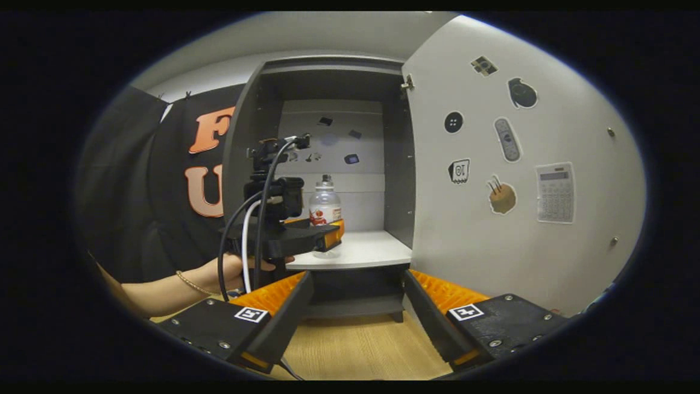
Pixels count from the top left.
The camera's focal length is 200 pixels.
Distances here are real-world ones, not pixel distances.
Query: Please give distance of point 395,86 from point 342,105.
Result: about 24.9 cm
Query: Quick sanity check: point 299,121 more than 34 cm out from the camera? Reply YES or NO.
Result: YES
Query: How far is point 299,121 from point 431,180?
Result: about 56.2 cm
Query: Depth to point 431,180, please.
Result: about 30.9 cm
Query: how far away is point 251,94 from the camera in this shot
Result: about 34.6 cm
